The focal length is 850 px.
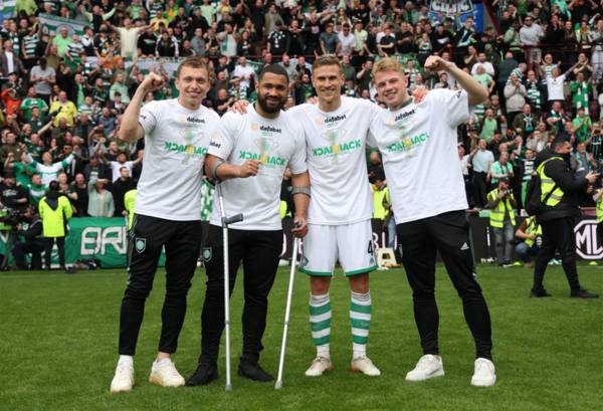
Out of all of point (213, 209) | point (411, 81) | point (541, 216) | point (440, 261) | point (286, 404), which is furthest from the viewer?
point (411, 81)

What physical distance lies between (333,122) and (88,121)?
52.5ft

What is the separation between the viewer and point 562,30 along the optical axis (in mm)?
26219

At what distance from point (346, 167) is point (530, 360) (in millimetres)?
2301

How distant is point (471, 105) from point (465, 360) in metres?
2.20

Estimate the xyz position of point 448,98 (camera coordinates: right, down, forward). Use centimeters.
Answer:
(114, -83, 657)

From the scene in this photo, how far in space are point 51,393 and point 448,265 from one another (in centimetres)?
313

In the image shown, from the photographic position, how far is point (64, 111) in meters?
22.0

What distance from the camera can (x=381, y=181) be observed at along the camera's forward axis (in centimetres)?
1941

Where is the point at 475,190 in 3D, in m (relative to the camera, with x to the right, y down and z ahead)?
(4.31, -0.37, 20.88)

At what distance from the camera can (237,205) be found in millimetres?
6699

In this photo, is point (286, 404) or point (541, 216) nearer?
point (286, 404)

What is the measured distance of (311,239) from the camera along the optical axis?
6938 millimetres

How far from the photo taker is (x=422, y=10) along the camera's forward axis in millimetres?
26844

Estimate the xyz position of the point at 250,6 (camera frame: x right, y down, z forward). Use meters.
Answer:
(-1.63, -6.37, 27.08)

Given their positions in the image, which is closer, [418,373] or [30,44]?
[418,373]

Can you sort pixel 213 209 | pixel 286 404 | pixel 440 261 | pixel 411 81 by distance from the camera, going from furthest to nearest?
pixel 411 81
pixel 440 261
pixel 213 209
pixel 286 404

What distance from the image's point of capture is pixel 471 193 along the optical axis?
822 inches

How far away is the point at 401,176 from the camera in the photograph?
6656 mm

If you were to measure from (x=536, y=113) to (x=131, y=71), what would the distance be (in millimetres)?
11202

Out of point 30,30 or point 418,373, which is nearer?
point 418,373

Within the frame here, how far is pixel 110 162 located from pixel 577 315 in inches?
530

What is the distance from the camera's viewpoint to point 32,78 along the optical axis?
22.7m
